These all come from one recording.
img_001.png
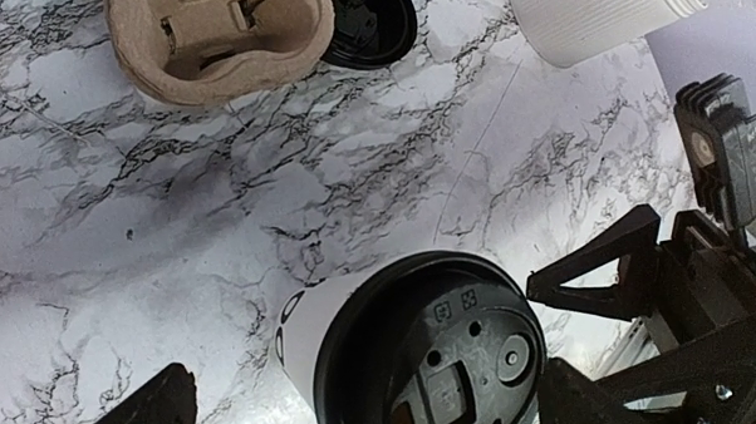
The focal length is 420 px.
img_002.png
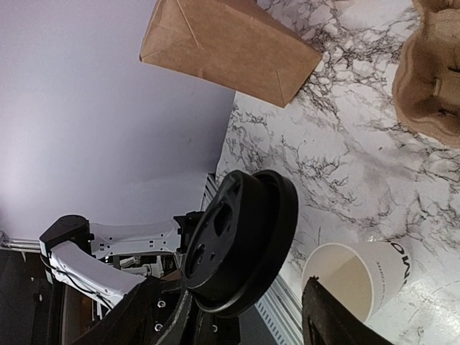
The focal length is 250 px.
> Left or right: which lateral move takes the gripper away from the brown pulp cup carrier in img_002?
left
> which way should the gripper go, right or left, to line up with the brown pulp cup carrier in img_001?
left
